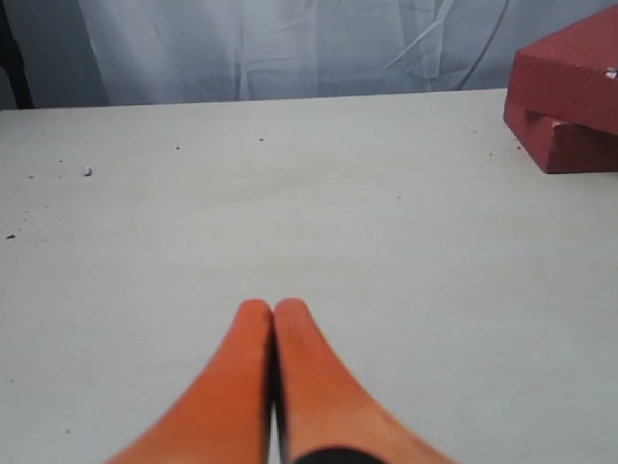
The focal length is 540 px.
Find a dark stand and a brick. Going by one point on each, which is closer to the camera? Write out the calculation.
Dark stand: pixel (3, 48), depth ≈ 71.1 cm
Brick: pixel (563, 147), depth ≈ 47.1 cm
Comparison: 47.1 < 71.1
Closer to the camera: brick
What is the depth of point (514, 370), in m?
0.314
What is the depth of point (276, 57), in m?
0.686
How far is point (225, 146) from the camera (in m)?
0.583
